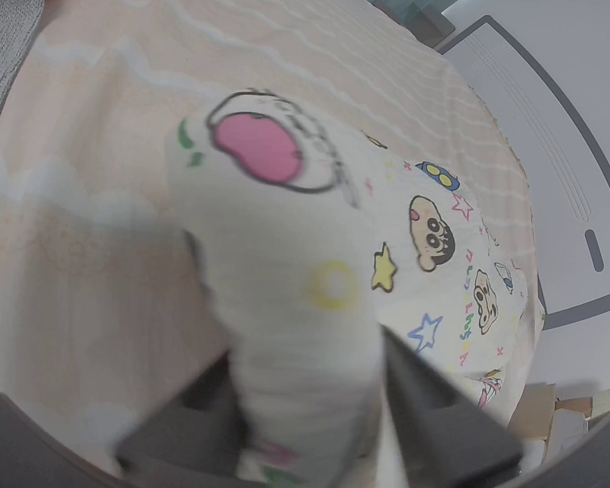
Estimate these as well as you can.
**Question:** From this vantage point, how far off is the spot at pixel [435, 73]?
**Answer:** Roughly 54.1 cm from the viewpoint.

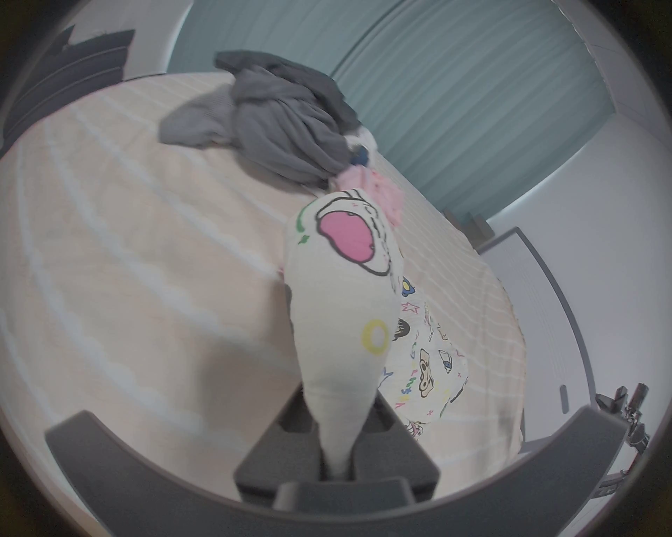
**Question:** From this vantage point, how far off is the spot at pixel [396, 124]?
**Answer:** Roughly 103.9 cm from the viewpoint.

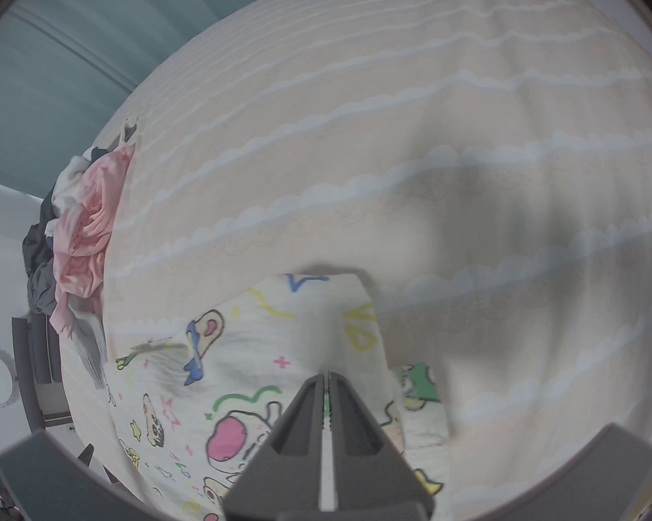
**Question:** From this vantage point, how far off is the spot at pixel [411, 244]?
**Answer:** Roughly 11.7 cm from the viewpoint.

